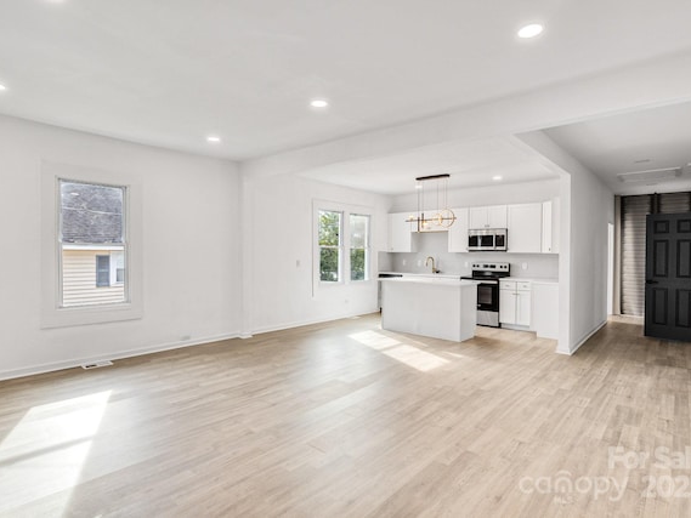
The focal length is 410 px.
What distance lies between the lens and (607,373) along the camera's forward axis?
466cm

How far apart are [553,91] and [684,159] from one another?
378cm

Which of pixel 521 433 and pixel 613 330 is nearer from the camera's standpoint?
pixel 521 433

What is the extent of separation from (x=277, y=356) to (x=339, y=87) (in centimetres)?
337

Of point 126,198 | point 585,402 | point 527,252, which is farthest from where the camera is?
point 527,252

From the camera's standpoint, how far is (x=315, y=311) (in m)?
7.71

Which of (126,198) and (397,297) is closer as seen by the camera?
(126,198)

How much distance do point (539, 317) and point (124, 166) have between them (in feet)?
20.9

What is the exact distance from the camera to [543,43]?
2.60m

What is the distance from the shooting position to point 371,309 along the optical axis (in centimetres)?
903

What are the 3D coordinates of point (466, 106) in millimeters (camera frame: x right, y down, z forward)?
(1101, -1387, 3720)

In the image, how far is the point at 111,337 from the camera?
504 cm

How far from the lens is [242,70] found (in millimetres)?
3056

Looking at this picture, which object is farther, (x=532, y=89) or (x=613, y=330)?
(x=613, y=330)

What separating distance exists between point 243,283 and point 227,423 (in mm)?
3348

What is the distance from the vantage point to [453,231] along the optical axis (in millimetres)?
8300

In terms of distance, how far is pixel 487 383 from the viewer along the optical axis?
420cm

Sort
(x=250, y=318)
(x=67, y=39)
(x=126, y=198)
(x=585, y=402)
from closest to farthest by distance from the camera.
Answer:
(x=67, y=39) → (x=585, y=402) → (x=126, y=198) → (x=250, y=318)

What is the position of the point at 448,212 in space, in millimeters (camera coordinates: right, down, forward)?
(2117, -946, 8417)

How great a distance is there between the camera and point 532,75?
3074mm

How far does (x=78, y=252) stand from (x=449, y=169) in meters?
5.26

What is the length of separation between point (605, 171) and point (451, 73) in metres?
4.80

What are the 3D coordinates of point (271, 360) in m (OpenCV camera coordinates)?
(-0.91, 1.25, 5.03)
